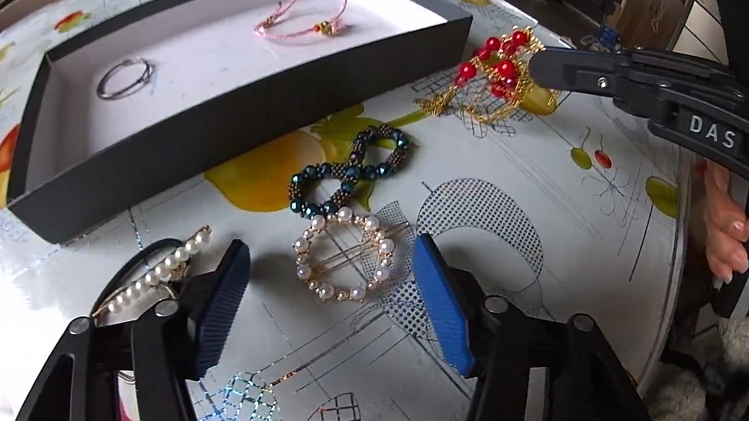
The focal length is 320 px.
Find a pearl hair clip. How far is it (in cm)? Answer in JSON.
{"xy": [307, 271], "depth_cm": 11.9}
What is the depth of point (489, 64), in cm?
14.9
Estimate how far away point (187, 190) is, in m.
0.148
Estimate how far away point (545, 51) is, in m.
0.120
